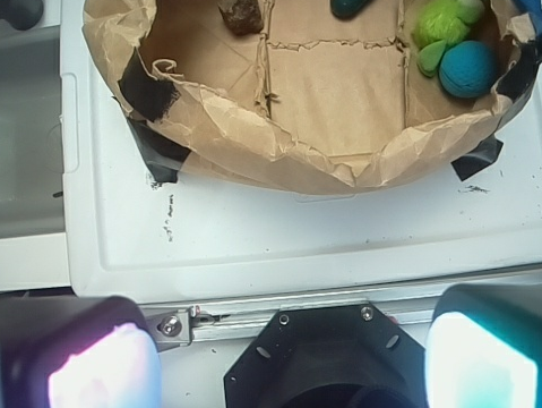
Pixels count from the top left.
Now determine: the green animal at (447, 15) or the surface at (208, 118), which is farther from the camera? green animal at (447, 15)
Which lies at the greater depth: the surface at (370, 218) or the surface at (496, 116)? surface at (370, 218)
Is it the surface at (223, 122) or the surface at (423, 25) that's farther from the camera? surface at (423, 25)
